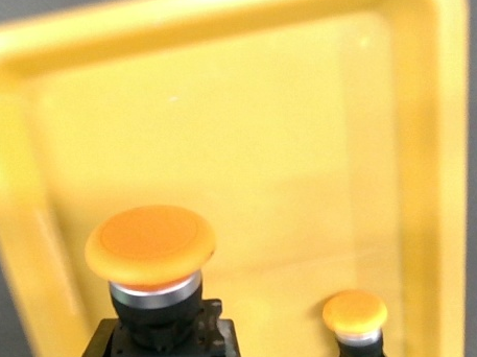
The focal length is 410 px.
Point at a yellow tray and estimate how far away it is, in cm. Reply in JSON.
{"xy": [284, 103], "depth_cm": 23.8}
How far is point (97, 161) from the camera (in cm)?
24.6
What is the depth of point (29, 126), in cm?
23.6
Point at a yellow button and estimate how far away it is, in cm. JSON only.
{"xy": [152, 245], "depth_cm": 12.4}
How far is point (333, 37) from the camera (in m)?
0.228
